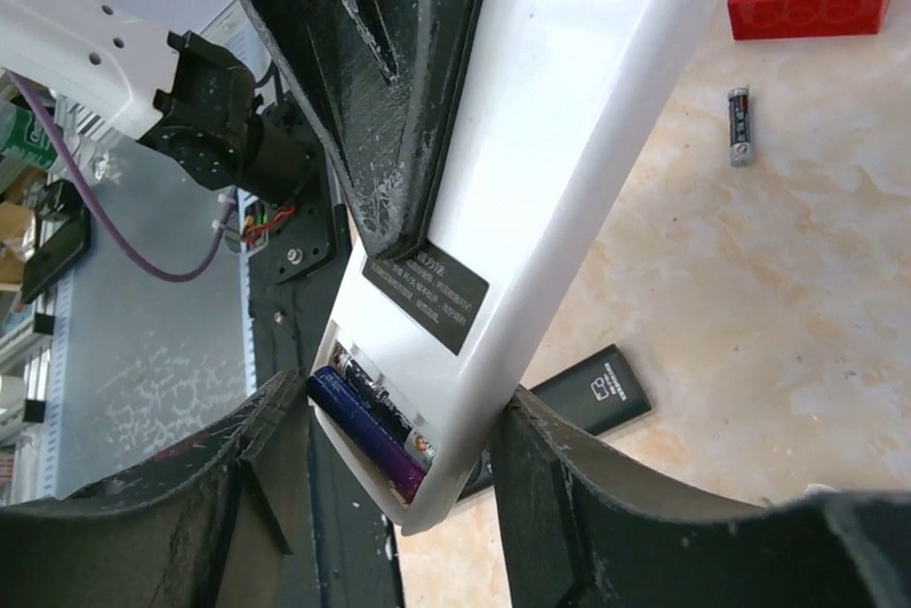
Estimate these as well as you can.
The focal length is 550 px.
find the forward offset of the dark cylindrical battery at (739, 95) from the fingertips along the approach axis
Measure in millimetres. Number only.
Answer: 191
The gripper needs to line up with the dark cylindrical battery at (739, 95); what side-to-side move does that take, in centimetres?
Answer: right by 18.0
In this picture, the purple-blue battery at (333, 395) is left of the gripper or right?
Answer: left
